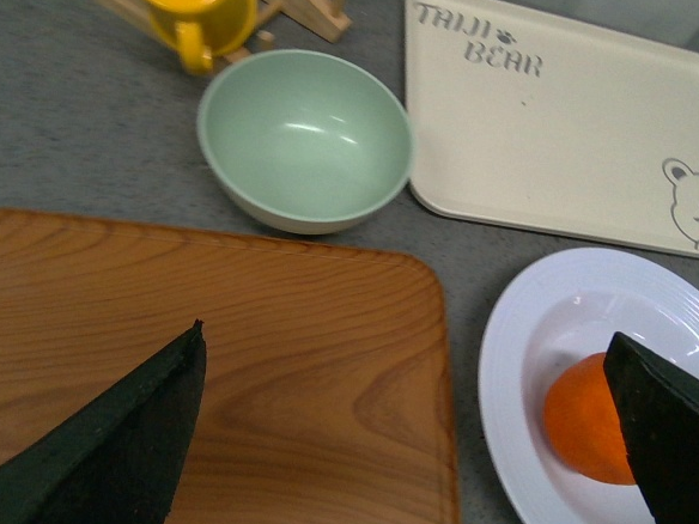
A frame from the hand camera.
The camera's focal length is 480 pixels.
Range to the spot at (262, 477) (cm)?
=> 25cm.
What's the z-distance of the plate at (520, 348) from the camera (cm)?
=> 29cm.
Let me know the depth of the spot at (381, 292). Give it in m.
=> 0.31m.
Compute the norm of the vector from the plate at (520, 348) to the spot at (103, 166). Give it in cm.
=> 29cm.
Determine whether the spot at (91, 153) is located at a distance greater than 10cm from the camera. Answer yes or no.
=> Yes.
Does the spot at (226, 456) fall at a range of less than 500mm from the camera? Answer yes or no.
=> Yes.
